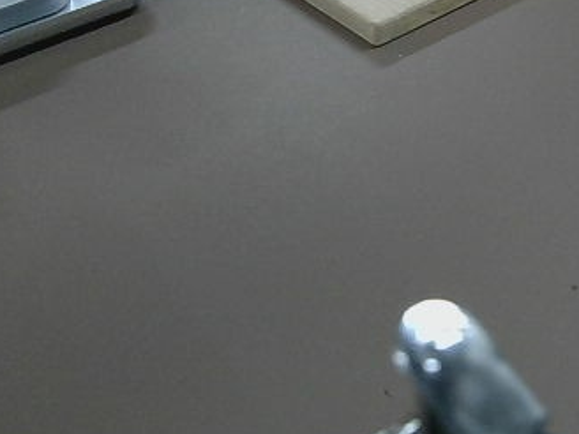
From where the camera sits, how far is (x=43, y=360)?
1.162 ft

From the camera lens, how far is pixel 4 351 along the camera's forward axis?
1.180 ft

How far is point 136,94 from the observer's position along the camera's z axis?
48.1 cm

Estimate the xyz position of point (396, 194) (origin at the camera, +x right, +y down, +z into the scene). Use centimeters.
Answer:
(5.2, -1.1, 39.8)

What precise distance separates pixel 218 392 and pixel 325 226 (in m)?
0.10

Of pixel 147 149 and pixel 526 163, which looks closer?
pixel 526 163

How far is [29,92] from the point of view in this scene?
0.49 metres

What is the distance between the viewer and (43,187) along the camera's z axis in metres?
0.43

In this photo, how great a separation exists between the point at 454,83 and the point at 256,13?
0.492 feet

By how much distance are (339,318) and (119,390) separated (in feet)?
0.30

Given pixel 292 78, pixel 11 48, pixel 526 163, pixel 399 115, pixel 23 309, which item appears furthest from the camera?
pixel 11 48

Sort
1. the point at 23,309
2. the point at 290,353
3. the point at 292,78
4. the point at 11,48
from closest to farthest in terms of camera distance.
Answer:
the point at 290,353 < the point at 23,309 < the point at 292,78 < the point at 11,48

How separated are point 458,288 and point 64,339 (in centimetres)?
16.6

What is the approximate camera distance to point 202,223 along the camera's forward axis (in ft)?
1.31

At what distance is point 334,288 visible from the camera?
0.36 metres

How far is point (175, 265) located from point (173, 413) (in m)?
0.08

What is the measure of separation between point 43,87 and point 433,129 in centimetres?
23.1

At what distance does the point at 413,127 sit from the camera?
1.418 ft

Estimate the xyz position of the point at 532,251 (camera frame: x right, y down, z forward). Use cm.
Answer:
(10.9, 1.6, 36.1)

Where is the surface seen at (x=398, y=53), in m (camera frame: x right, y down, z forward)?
(0.065, -0.098, 0.482)

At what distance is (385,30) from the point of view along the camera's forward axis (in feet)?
1.59

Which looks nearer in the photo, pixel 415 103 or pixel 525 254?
pixel 525 254

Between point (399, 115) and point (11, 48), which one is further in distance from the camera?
point (11, 48)
